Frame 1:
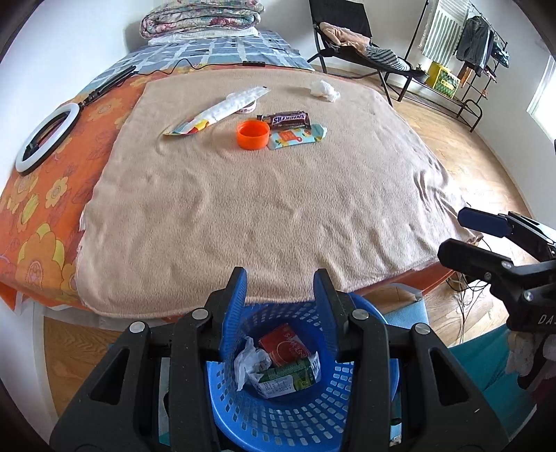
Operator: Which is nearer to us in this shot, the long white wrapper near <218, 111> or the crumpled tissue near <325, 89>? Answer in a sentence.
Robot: Of the long white wrapper near <218, 111> and the crumpled tissue near <325, 89>, the one in front from the camera's view is the long white wrapper.
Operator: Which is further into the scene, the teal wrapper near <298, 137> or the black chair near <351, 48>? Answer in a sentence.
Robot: Ranking the teal wrapper near <298, 137> and the black chair near <351, 48> by depth, the farther comes out as the black chair.
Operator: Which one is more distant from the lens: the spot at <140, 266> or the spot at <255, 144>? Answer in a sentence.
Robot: Comparing how far the spot at <140, 266> and the spot at <255, 144> are from the camera, the farther is the spot at <255, 144>.
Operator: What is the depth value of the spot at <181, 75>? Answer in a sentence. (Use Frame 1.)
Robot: The z-distance from the camera to the spot at <181, 75> is 39.5 centimetres.
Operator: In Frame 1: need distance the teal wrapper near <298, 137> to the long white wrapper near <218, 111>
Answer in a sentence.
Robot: The estimated distance from the long white wrapper near <218, 111> to the teal wrapper near <298, 137> is 13.2 centimetres.
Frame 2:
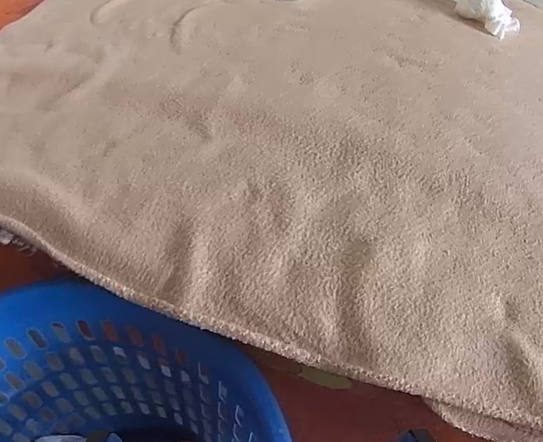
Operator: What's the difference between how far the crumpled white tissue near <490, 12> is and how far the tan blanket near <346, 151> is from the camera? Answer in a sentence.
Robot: Compared with the tan blanket near <346, 151>, the crumpled white tissue near <490, 12> is farther from the lens by 12.9 centimetres.
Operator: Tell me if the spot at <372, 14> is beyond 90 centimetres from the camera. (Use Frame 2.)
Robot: No
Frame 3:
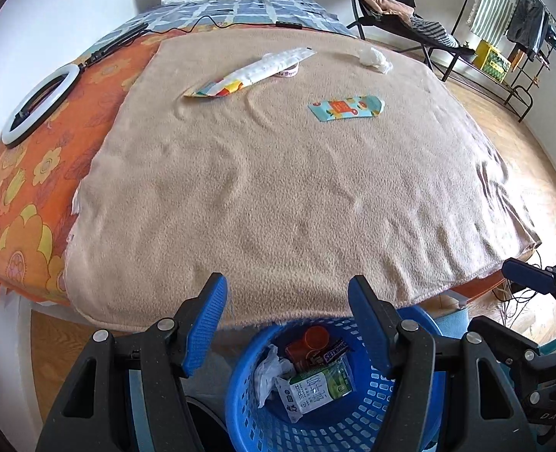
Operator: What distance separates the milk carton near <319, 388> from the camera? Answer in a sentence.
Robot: The distance between the camera and the milk carton near <319, 388> comes out to 32.1 centimetres.
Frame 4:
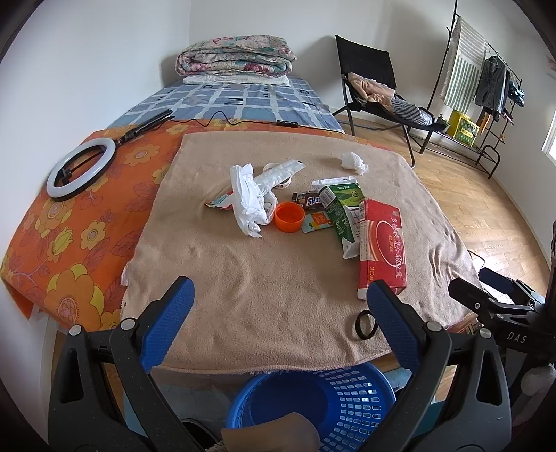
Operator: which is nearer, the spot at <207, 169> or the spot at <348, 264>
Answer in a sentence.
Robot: Of the spot at <207, 169> and the spot at <348, 264>, the lower depth value goes to the spot at <348, 264>.
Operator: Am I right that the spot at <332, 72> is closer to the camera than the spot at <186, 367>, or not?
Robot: No
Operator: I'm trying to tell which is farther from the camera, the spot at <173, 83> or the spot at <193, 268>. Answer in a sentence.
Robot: In this photo, of the spot at <173, 83> and the spot at <193, 268>, the more distant one is the spot at <173, 83>.
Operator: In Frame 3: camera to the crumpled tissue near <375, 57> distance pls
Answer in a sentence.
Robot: As far as I can tell, the crumpled tissue near <375, 57> is 31.4 centimetres from the camera.
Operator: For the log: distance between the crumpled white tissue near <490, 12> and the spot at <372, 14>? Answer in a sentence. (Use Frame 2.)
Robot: The 3D distance between the crumpled white tissue near <490, 12> and the spot at <372, 14> comes to 12.0 centimetres.
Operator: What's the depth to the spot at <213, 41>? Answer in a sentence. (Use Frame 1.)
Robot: The distance between the camera and the spot at <213, 41> comes out to 79.7 centimetres.
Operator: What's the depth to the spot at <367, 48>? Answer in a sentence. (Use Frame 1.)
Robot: The camera is separated from the spot at <367, 48> by 90.7 centimetres.
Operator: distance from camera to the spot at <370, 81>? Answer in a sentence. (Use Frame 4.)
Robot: The distance between the lens and the spot at <370, 81> is 115.7 centimetres.
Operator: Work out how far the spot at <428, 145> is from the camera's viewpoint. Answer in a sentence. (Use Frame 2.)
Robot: The distance between the camera and the spot at <428, 145> comes out to 25.4 centimetres.
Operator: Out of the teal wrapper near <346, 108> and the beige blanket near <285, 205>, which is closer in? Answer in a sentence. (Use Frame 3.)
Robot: The teal wrapper near <346, 108> and the beige blanket near <285, 205> differ in depth, and the closer of them is the beige blanket.
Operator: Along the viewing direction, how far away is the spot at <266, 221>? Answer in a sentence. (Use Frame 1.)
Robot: The spot at <266, 221> is at a depth of 22.5 centimetres.
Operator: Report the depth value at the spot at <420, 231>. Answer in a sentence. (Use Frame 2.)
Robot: The spot at <420, 231> has a depth from the camera of 21.5 centimetres.
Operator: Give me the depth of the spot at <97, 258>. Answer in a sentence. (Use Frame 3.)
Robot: The camera is separated from the spot at <97, 258> by 15.0 centimetres.
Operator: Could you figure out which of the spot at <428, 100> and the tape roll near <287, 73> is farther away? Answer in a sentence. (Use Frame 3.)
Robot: Ranking the spot at <428, 100> and the tape roll near <287, 73> by depth, the farther comes out as the spot at <428, 100>.
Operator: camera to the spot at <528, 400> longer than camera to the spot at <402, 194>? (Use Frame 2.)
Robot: No
